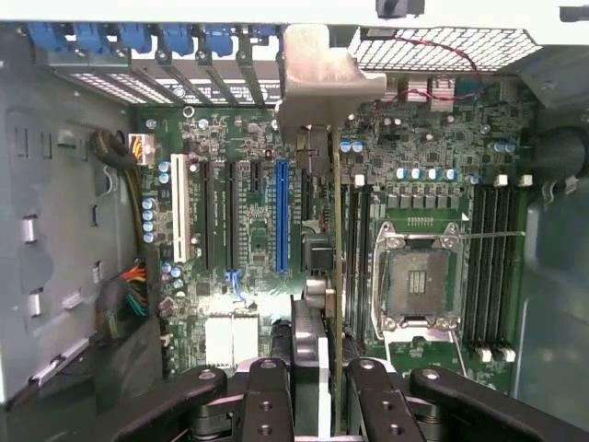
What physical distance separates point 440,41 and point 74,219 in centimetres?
22.9

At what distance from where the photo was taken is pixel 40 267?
0.188 meters

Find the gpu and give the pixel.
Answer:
(338, 276)

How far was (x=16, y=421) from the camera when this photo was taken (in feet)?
0.546

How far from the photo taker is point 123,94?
0.800 ft

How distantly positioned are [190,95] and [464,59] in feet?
0.593

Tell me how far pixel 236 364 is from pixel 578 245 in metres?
0.277

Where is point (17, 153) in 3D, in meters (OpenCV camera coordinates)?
(-0.132, -0.034, 0.170)

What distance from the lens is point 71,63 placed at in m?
0.180

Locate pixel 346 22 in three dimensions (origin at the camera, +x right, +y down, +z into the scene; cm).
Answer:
(2.1, -7.9, 14.1)

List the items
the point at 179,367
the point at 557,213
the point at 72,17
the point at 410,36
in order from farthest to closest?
the point at 179,367 → the point at 557,213 → the point at 410,36 → the point at 72,17

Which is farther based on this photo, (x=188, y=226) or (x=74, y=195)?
(x=188, y=226)

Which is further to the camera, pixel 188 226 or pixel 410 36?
pixel 188 226

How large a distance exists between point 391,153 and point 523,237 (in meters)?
0.134

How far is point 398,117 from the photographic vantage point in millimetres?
291

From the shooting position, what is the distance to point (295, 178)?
29.6cm

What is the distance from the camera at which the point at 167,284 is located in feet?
1.001

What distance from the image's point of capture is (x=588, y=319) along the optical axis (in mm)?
240
